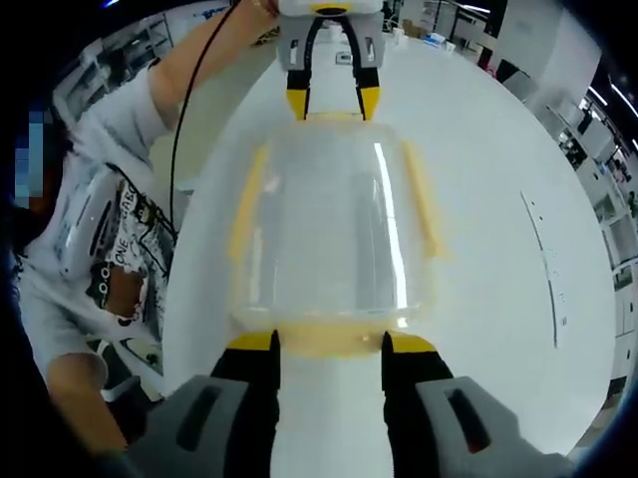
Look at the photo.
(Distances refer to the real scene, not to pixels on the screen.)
est. distance the spot at (214,79) to the spot at (449,123) = 358.9 cm.
farthest of the spot at (434,219) and the spot at (449,123) = The spot at (449,123).
the spot at (203,210) depth from viewpoint = 24.5 cm.
depth of the spot at (217,346) = 17.6 cm.
the spot at (214,79) distance from lens = 215.8 cm.
